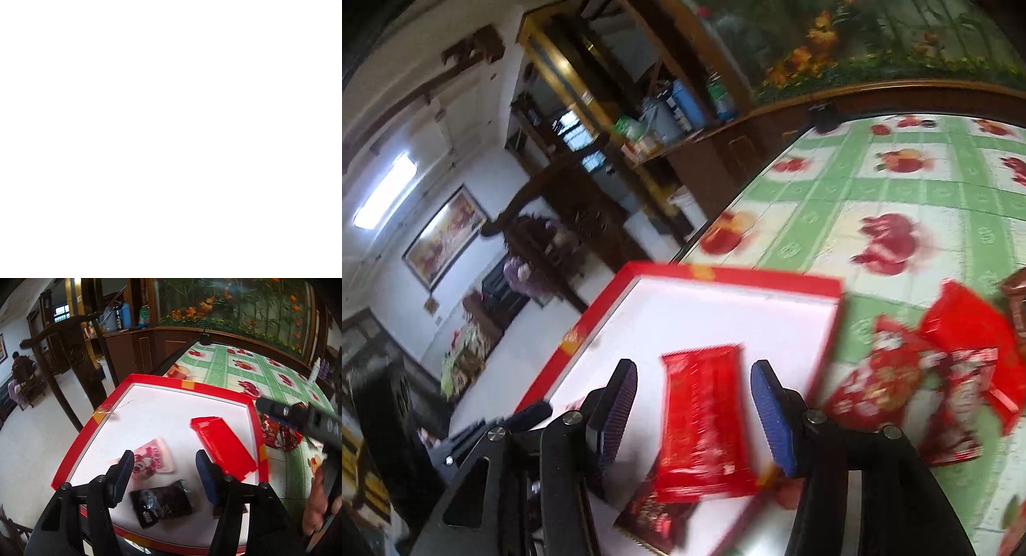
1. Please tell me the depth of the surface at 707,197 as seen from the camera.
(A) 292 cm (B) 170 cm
(B) 170 cm
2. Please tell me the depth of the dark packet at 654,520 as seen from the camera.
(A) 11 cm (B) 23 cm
(A) 11 cm
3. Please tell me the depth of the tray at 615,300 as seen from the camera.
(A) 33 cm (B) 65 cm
(A) 33 cm
